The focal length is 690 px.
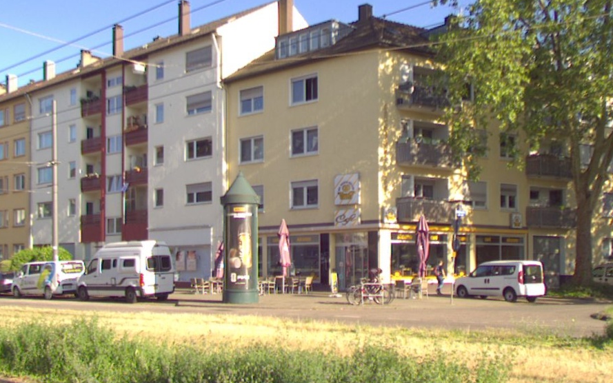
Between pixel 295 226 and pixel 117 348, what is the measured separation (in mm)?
30417

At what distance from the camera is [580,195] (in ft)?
116

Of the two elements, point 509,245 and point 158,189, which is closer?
point 509,245

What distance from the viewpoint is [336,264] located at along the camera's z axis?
121 ft

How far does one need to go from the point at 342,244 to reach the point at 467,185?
24.8 feet

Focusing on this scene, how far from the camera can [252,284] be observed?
2813cm

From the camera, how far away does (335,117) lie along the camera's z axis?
37.0 metres

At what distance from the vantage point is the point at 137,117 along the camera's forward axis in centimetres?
4858

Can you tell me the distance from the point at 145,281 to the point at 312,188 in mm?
13670

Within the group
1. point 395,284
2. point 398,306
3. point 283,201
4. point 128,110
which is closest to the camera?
point 398,306

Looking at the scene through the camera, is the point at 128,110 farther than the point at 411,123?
Yes

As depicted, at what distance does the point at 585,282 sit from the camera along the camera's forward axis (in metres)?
35.2

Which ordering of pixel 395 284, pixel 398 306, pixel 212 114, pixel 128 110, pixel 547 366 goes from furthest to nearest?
pixel 128 110, pixel 212 114, pixel 395 284, pixel 398 306, pixel 547 366

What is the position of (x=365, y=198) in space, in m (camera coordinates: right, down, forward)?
(2.99, 0.35, 35.39)

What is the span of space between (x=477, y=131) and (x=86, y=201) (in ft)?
101

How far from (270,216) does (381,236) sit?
7.49 metres

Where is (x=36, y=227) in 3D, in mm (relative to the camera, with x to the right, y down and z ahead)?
(-21618, 2833, 54388)

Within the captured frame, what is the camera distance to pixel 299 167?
126 ft

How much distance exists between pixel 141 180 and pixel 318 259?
43.3 ft

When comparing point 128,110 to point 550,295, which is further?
point 128,110

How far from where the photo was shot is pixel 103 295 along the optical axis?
32.6 m

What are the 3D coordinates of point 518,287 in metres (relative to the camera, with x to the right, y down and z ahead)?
(9.35, 4.12, 30.45)

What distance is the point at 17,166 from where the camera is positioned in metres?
56.9
